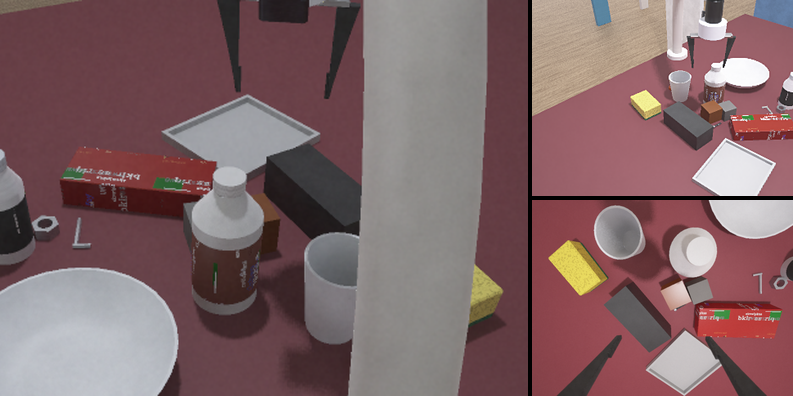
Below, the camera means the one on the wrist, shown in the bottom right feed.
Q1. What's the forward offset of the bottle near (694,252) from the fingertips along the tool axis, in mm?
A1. Still 42 millimeters.

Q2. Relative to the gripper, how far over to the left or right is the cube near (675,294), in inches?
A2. Best guess: 0.9 inches right.

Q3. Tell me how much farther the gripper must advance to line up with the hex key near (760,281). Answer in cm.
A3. Close to 17.9 centimeters.

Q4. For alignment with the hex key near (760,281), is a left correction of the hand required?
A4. No.

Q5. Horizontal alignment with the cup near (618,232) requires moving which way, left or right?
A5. Left, no doubt.

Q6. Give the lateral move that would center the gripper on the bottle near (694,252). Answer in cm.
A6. From here, 3.4 centimeters right.

